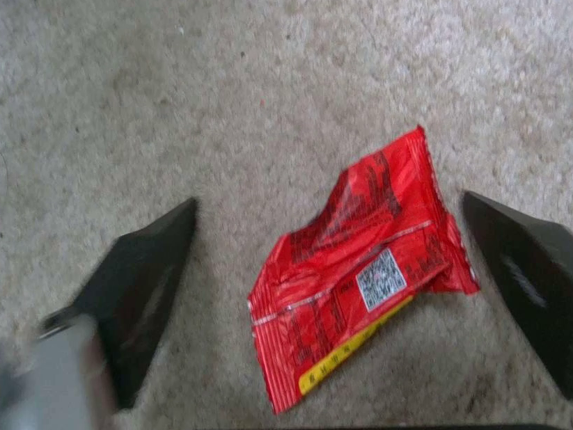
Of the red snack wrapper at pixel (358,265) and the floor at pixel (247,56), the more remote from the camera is the floor.
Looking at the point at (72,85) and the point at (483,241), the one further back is the point at (72,85).
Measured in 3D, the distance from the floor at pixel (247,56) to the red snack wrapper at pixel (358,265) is 75 millimeters.
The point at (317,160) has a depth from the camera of 121 millimeters.
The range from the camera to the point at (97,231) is 119 millimeters.
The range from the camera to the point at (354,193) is 109 millimeters.
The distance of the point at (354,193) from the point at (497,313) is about 55 millimeters.
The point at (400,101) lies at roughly 124 millimeters from the camera.
